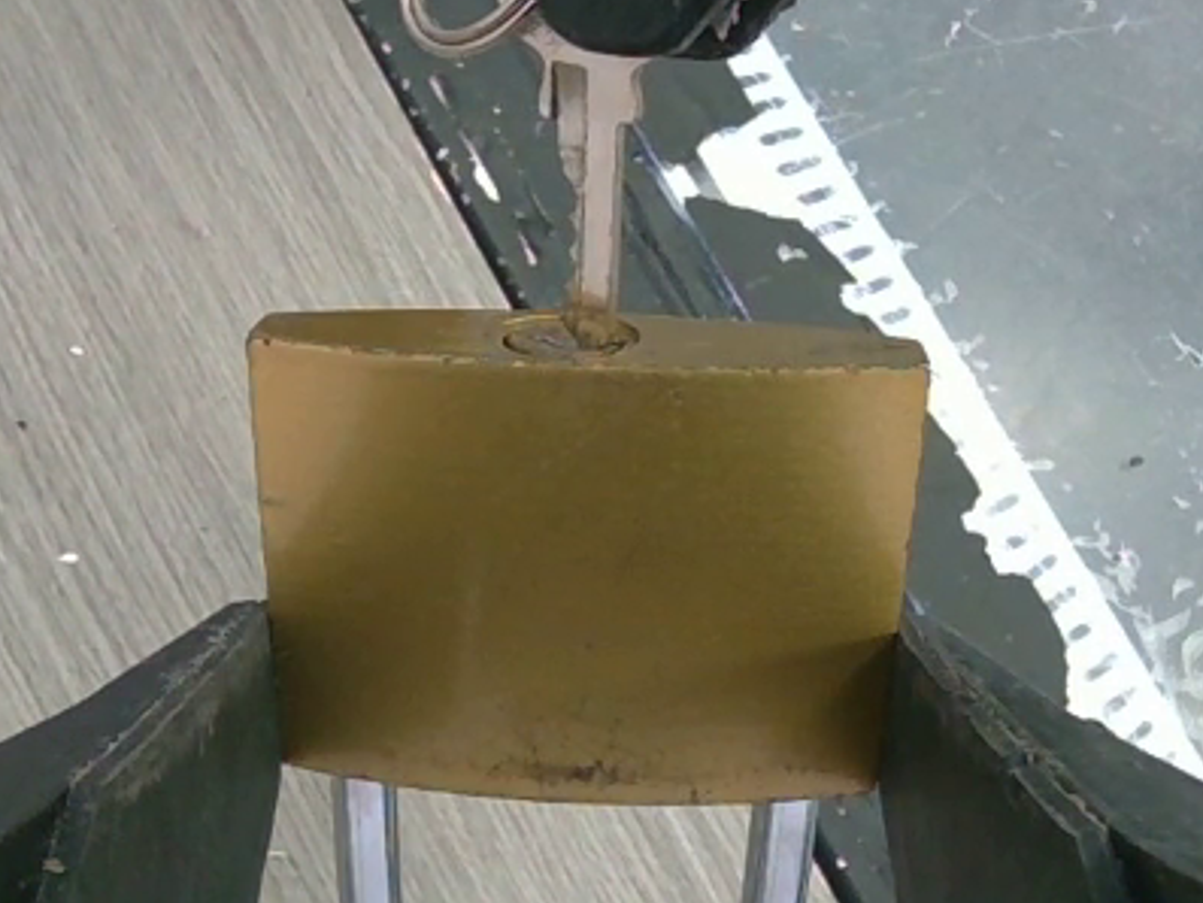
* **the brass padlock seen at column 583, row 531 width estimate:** 6.4 cm.
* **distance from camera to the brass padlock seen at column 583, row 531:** 12.7 cm.
